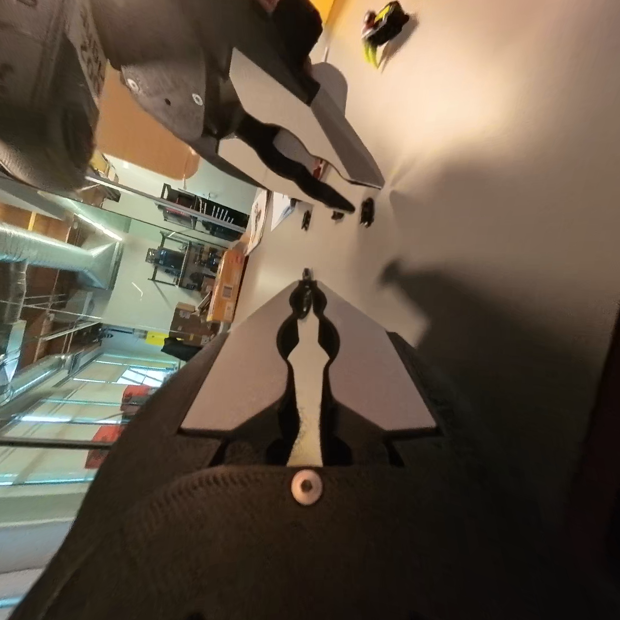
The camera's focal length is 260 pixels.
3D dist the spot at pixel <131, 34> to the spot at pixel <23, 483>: 196 in
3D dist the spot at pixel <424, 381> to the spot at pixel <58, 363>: 266 in
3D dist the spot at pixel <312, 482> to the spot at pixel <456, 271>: 4 in
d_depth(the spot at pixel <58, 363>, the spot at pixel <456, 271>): 186 in
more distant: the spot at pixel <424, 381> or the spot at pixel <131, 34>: the spot at pixel <131, 34>
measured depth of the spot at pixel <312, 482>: 2 in
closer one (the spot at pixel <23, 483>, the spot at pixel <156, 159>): the spot at pixel <156, 159>
